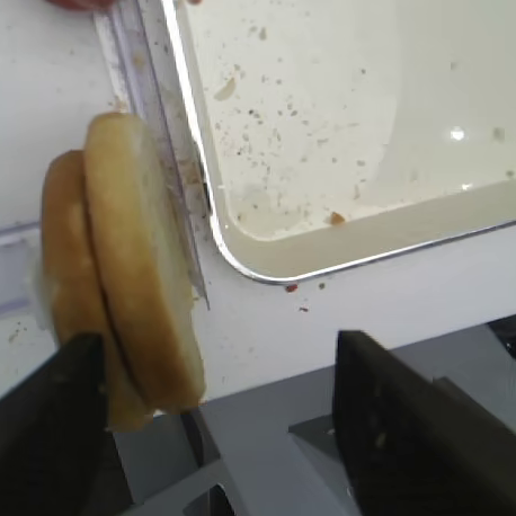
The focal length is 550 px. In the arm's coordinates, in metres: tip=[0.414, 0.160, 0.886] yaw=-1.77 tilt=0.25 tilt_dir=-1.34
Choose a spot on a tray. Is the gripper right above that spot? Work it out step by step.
Tray: at (364, 124)
Going straight down, the gripper lands at: (183, 293)
Gap right in the picture ≈ 0.086 m
Gap up in the picture ≈ 0.045 m
Picture right, in the arm's axes = (cos(yaw), sin(yaw)) = (cos(-1.77), sin(-1.77)) = (-0.198, -0.980)
Picture up, in the arm's axes = (-sin(yaw), cos(yaw)) = (0.980, -0.198)
Move = gap right · picture right + gap up · picture up = 0.086 · (-0.198, -0.980) + 0.045 · (0.980, -0.198) = (0.027, -0.093) m
Goal = tip + move = (0.414, 0.160) + (0.027, -0.093) = (0.441, 0.067) m
Distance to move = √(0.027² + (-0.093)²) = 0.097 m
Lined up (within 0.02 m)? 0.097 ≥ 0.02, so no
